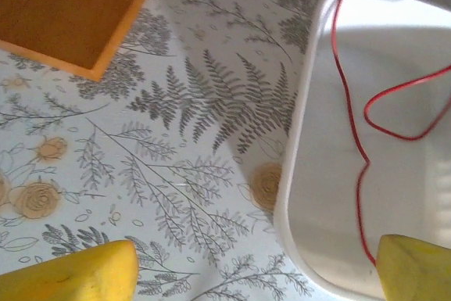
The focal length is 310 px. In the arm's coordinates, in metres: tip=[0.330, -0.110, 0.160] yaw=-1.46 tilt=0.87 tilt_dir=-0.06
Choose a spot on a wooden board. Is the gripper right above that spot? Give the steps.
Wooden board: at (66, 16)
Where the gripper would land: (218, 263)
Gap right in the picture ≈ -0.137 m
Gap up in the picture ≈ 0.192 m
Picture right, in the arm's axes = (cos(yaw), sin(yaw)) = (cos(-1.46), sin(-1.46)) = (0.111, -0.994)
Picture up, in the arm's axes = (-sin(yaw), cos(yaw)) = (0.994, 0.111)
Move = gap right × picture right + gap up × picture up = -0.137 × (0.111, -0.994) + 0.192 × (0.994, 0.111) = (0.176, 0.157) m
New position = tip + move = (0.330, -0.110) + (0.176, 0.157) = (0.506, 0.047) m
Length of the move = √(0.176² + 0.157²) = 0.236 m
Lined up (within 0.02 m)? 0.236 ≥ 0.02, so no
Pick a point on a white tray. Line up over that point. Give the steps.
White tray: at (426, 191)
Where the gripper would land: (218, 263)
Gap right in the picture ≈ 0.178 m
Gap up in the picture ≈ 0.057 m
Picture right, in the arm's axes = (cos(yaw), sin(yaw)) = (cos(-1.46), sin(-1.46)) = (0.111, -0.994)
Picture up, in the arm's axes = (-sin(yaw), cos(yaw)) = (0.994, 0.111)
Move = gap right × picture right + gap up × picture up = 0.178 × (0.111, -0.994) + 0.057 × (0.994, 0.111) = (0.076, -0.171) m
New position = tip + move = (0.330, -0.110) + (0.076, -0.171) = (0.406, -0.281) m
Length of the move = √(0.076² + (-0.171)²) = 0.187 m
Lined up before the move (within 0.02 m)? 0.187 ≥ 0.02, so no
